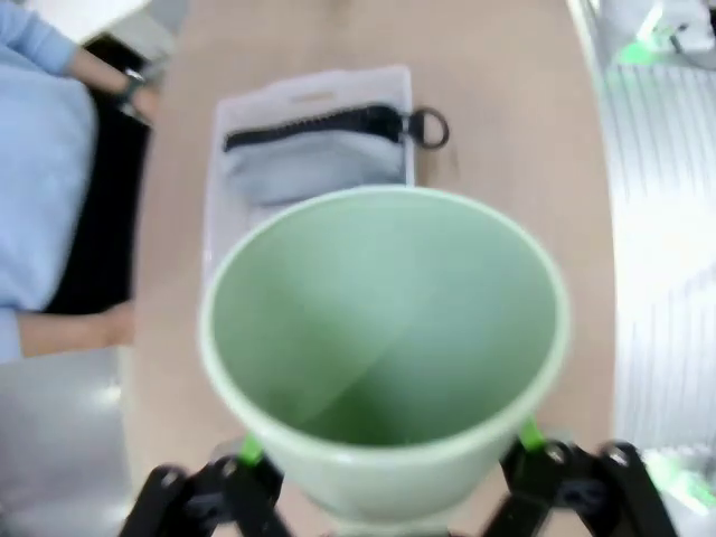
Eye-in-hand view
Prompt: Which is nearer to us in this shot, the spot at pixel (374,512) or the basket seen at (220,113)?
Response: The spot at pixel (374,512) is the nearer one.

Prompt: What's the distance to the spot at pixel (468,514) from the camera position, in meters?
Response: Maybe 0.362 m.

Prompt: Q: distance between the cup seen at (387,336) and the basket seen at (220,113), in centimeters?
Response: I get 37.4 cm.

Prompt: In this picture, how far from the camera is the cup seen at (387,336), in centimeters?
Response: Looks like 14.5 cm.

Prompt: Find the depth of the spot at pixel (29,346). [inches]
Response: The spot at pixel (29,346) sits about 17.3 in away.

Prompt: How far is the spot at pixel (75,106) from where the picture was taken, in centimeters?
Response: Maybe 46.1 cm.

